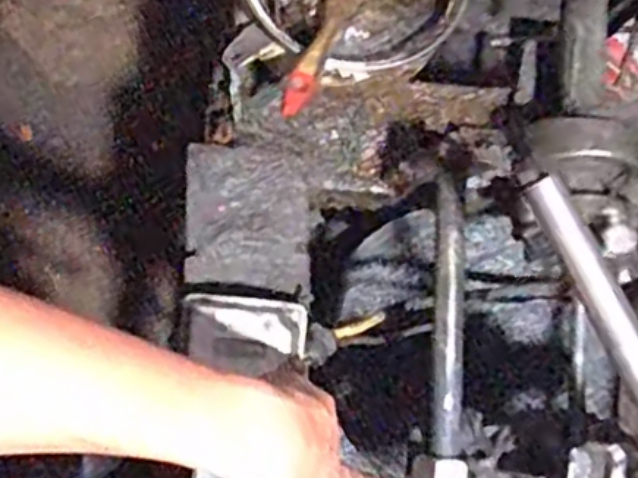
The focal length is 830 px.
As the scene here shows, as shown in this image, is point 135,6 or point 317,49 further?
point 135,6

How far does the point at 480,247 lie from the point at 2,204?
84.5cm

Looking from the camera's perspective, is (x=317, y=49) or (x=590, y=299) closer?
(x=590, y=299)

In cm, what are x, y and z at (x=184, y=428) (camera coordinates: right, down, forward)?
(-6.6, 9.3, 40.6)

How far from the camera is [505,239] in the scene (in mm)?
907

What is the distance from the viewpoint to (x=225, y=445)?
0.417m

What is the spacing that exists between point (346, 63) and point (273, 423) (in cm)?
30.4

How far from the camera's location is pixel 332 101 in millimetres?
680

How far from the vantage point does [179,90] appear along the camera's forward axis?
1397 mm

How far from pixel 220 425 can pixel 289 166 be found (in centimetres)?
27.8

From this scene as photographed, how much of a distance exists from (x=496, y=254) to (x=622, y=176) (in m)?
0.288

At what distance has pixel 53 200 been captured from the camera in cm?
138.4

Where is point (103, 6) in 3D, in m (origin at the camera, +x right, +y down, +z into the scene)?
(-0.380, -0.410, 1.431)

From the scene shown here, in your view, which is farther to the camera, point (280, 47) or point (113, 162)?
point (113, 162)

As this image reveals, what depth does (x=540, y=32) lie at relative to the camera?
2.274ft

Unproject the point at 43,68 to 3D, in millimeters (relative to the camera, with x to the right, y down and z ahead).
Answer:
(-482, -299, 1416)

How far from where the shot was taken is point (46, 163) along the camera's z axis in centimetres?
139.6

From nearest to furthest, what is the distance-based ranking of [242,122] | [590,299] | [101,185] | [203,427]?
[203,427]
[590,299]
[242,122]
[101,185]

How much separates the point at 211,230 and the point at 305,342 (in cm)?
11.6

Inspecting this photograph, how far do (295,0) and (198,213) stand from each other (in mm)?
182

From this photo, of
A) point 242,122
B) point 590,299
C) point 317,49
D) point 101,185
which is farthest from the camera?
point 101,185

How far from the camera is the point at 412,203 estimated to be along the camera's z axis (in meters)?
0.904

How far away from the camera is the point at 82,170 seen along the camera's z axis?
4.573 ft
